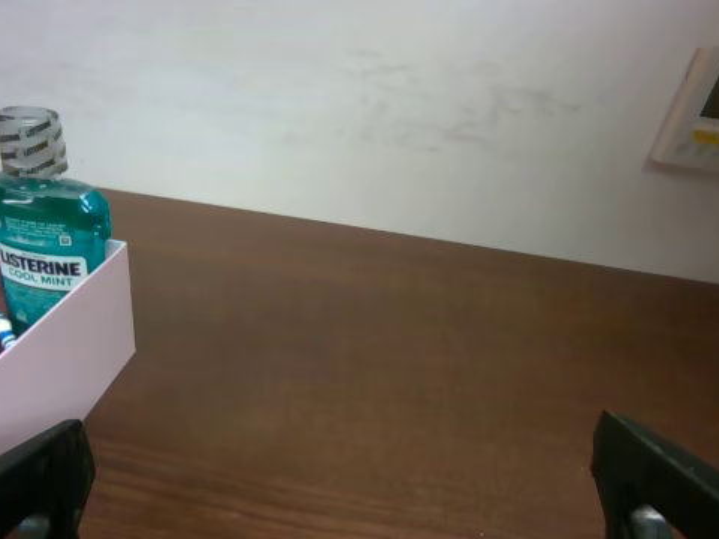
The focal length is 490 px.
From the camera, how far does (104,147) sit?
587mm

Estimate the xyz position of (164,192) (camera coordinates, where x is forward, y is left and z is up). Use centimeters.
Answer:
(61.4, 25.4, 10.0)

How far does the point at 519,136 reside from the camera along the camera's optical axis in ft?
1.876

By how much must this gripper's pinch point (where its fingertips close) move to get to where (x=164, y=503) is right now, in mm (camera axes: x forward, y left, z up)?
(163, 100, -94)

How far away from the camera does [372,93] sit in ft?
1.809

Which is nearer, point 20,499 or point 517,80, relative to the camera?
point 20,499

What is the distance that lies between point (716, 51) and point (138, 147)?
633mm

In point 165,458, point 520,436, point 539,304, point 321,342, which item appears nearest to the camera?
point 165,458

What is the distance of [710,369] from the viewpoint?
1.546 ft

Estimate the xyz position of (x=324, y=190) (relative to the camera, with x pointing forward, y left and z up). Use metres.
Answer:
(0.608, 0.045, 0.098)

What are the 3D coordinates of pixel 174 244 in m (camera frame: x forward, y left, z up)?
(0.511, 0.200, 0.027)

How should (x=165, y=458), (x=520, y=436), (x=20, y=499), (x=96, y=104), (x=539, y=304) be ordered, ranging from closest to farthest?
(x=20, y=499) → (x=165, y=458) → (x=520, y=436) → (x=539, y=304) → (x=96, y=104)

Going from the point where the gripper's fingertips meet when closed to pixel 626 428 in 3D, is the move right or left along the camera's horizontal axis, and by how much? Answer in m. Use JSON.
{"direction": "right", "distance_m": 0.053}

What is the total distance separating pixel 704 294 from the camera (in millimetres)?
618

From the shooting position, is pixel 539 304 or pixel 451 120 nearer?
pixel 539 304

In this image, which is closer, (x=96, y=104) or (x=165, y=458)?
(x=165, y=458)

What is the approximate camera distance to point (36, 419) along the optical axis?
0.241 m

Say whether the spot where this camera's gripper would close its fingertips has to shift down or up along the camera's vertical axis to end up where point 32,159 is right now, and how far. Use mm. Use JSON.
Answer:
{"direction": "up", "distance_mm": 95}

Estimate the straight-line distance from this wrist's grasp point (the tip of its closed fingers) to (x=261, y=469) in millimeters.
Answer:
218

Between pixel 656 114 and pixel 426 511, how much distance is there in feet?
1.648

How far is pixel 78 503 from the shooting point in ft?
0.285

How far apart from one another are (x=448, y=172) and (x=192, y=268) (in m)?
0.320

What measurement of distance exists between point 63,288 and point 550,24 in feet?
1.695

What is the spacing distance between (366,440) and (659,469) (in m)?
0.261

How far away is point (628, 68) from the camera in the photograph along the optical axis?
53.3 centimetres

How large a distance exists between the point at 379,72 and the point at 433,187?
15.1 cm

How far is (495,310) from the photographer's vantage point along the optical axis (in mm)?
501
